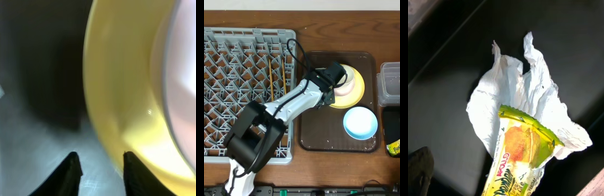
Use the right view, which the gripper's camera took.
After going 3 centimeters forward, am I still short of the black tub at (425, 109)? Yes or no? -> yes
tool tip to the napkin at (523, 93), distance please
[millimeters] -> approx 74 millimeters
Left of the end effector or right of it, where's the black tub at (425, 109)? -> Left, I think.
